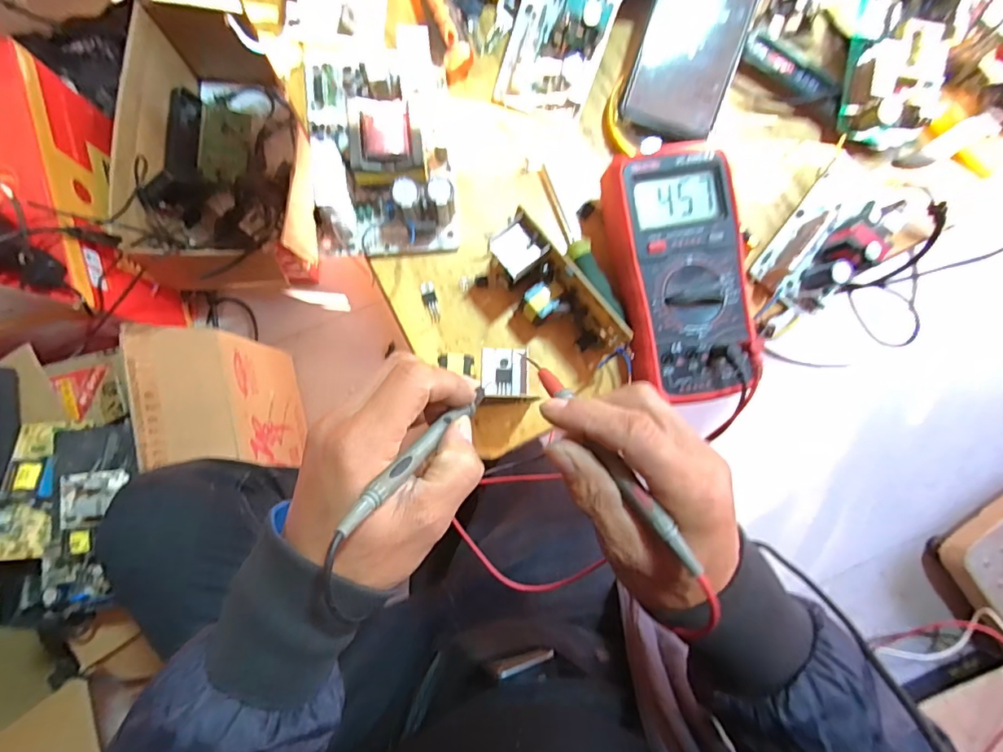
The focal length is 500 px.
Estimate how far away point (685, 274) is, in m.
0.35
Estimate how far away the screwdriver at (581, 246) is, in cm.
39.1
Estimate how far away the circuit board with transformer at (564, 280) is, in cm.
36.6
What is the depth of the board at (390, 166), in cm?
37.5
